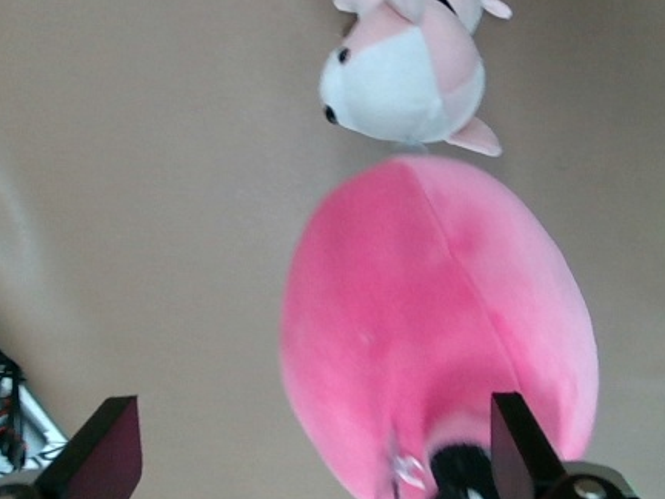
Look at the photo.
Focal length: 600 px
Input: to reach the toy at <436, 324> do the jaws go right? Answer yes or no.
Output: yes
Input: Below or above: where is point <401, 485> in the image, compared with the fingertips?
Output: below
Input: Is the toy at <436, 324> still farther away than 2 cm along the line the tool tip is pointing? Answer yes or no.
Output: yes
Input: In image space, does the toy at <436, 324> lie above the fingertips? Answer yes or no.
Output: yes
